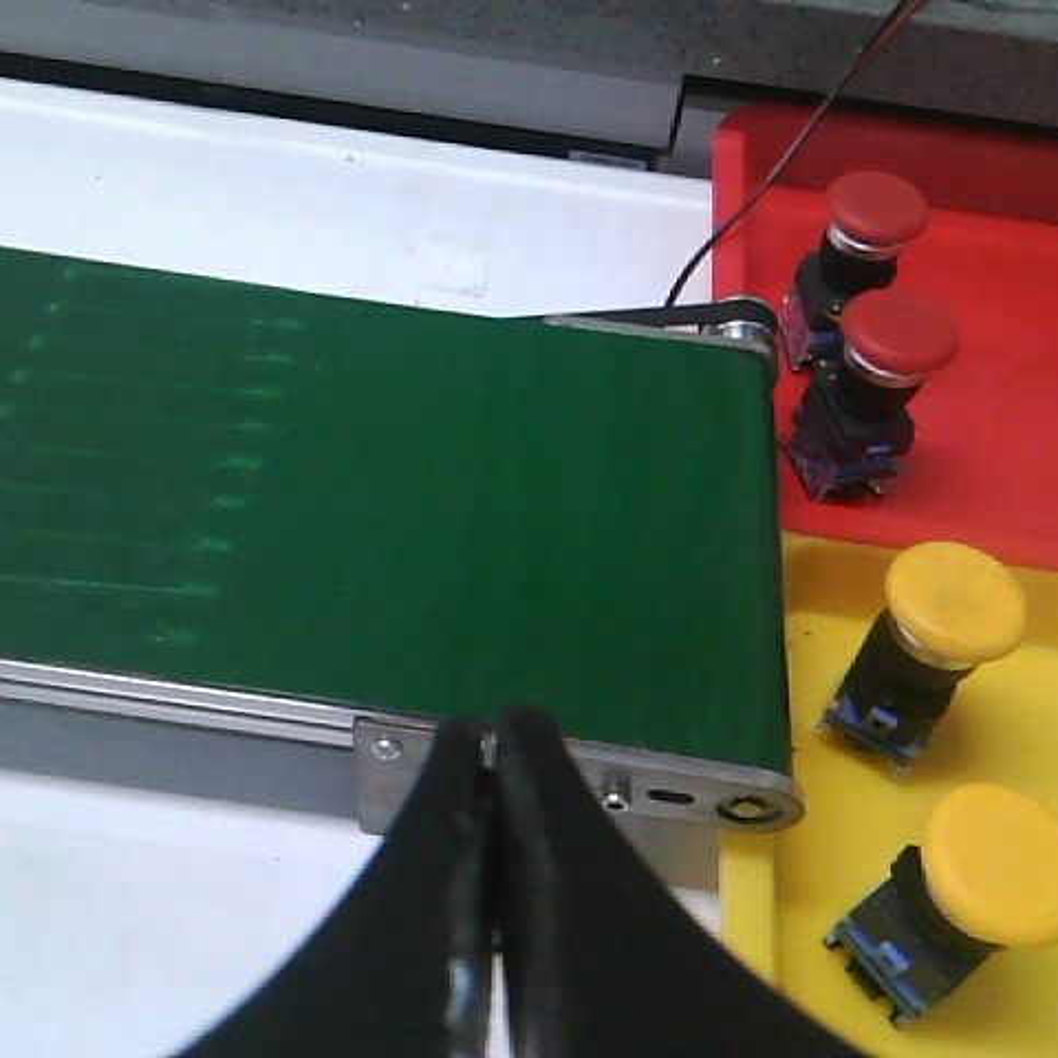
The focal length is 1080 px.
For this image, determine the depth of the red plastic tray.
(A) 29.3 cm
(B) 20.1 cm
(C) 42.8 cm
(D) 13.7 cm
=> (C) 42.8 cm
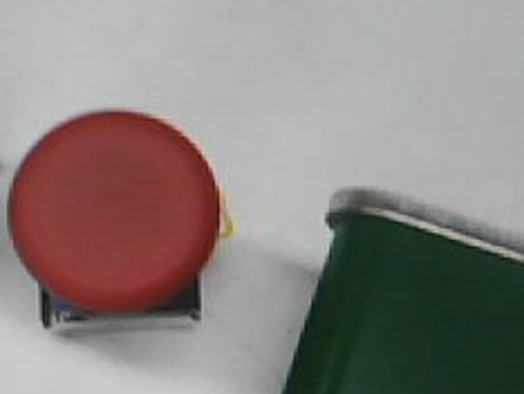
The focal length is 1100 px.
For this image, determine the depth of the red button at (115, 209).
(A) 10.3 cm
(B) 19.9 cm
=> (B) 19.9 cm
